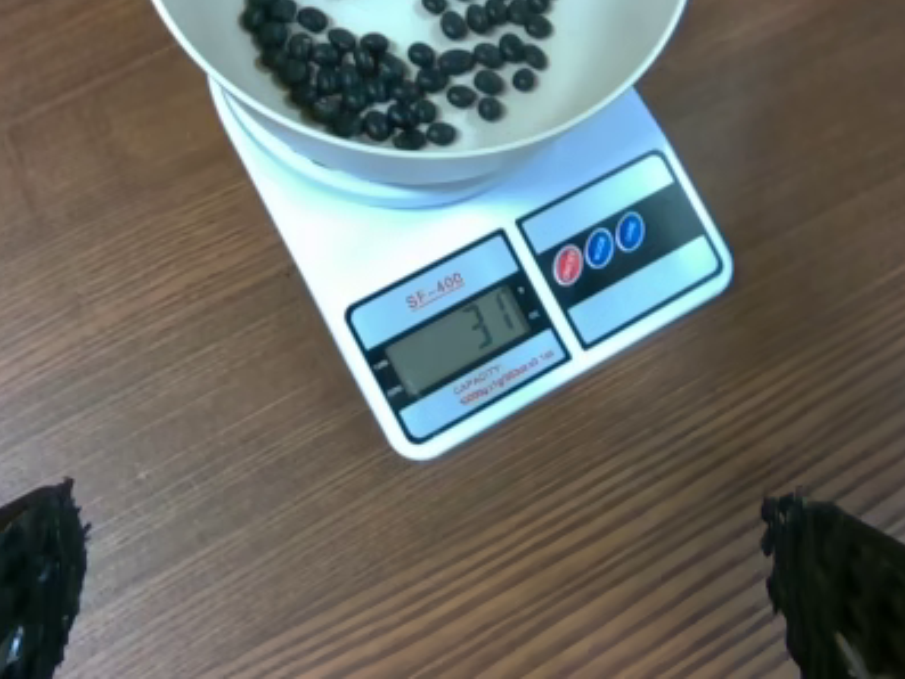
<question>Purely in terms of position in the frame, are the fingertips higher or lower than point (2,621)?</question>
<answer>higher</answer>
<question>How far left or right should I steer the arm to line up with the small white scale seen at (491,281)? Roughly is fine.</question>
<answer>right: 18 mm</answer>
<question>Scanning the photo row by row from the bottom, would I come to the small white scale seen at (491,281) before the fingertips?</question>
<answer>no</answer>
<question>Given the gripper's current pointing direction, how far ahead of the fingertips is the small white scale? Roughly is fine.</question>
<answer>175 mm</answer>
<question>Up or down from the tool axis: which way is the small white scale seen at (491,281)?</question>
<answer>down</answer>
